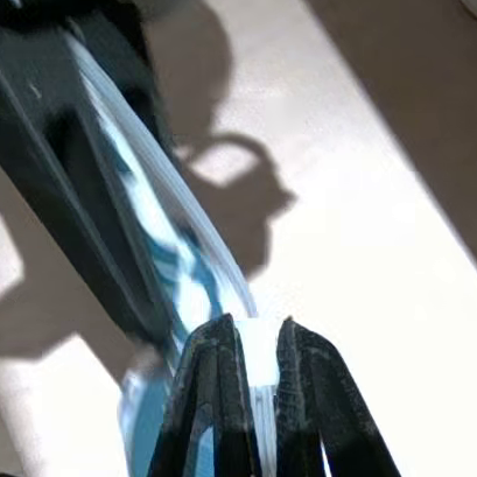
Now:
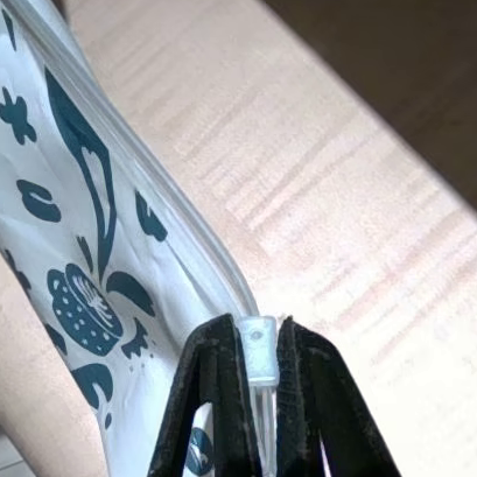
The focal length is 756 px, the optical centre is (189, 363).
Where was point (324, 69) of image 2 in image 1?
out of view
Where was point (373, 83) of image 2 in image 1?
out of view
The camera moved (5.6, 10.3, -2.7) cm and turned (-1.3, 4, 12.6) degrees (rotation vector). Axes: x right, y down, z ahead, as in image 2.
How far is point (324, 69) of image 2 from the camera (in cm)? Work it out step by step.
Same point in image 1: out of view, so can't triangulate
Estimated depth ≈ 33.5 cm
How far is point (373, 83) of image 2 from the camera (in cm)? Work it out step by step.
Same point in image 1: out of view, so can't triangulate
Estimated depth ≈ 33.0 cm
